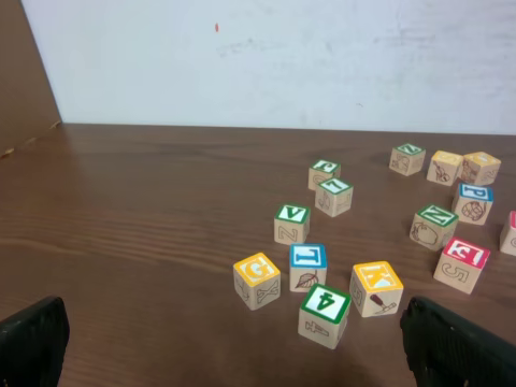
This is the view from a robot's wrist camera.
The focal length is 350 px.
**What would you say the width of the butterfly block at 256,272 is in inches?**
1.6 in

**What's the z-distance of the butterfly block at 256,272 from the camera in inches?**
11.4 in

